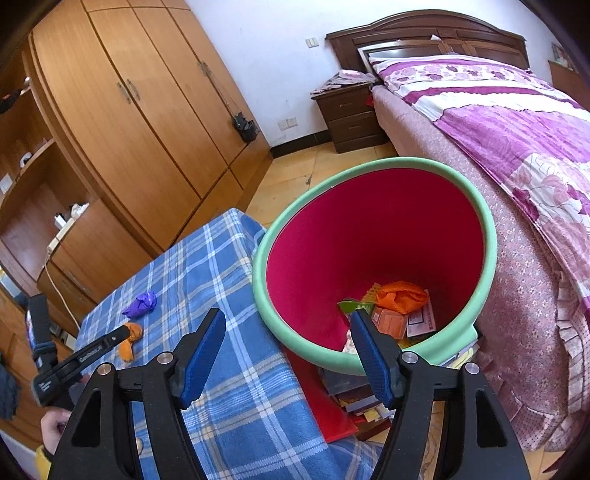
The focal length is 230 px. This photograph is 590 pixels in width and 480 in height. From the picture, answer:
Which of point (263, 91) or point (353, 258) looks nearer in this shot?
point (353, 258)

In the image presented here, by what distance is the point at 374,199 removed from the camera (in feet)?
0.952

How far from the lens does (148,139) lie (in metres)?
0.843

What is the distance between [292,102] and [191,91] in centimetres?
95.1

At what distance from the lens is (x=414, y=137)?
62.2 centimetres

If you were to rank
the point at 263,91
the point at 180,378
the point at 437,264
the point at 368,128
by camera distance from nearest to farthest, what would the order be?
the point at 180,378
the point at 437,264
the point at 368,128
the point at 263,91

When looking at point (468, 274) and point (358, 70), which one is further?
point (358, 70)

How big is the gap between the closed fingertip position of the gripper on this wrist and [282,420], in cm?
9.6

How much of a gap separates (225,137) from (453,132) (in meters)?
1.424

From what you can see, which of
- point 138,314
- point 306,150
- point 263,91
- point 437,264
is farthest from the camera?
point 306,150

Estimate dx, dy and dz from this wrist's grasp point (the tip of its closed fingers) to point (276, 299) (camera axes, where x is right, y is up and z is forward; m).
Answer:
(-0.014, -0.010, 0.096)

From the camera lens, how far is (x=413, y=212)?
0.267 metres

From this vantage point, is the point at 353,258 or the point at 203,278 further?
the point at 353,258

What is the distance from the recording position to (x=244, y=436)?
0.141 metres

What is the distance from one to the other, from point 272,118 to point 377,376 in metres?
2.220

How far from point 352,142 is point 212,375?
5.879 feet

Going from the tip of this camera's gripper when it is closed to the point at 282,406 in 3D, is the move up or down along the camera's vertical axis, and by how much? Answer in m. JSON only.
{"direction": "down", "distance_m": 0.087}

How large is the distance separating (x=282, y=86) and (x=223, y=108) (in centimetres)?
59.6

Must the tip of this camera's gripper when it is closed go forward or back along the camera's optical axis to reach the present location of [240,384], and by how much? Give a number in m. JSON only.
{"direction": "forward", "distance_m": 0.050}

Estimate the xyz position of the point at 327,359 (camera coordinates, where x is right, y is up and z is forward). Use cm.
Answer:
(2.7, -7.7, 15.0)

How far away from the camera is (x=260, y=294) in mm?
207

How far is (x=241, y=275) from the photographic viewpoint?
11.14 inches

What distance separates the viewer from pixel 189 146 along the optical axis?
43.60 inches

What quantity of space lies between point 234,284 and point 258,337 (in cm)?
8.9

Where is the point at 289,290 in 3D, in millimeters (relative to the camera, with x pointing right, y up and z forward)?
(-1, -46, 272)

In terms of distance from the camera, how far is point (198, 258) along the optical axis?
14.13 inches

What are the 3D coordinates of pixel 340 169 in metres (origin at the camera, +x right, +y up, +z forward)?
(0.354, 0.588, 1.510)
